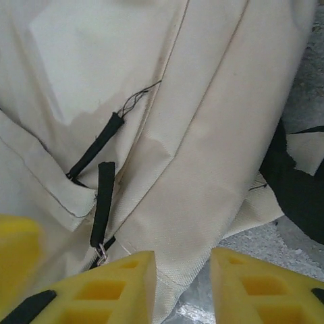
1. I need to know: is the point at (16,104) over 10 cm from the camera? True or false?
true
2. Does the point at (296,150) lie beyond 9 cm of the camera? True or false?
true
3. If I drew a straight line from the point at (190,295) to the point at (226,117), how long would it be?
around 12.0 cm
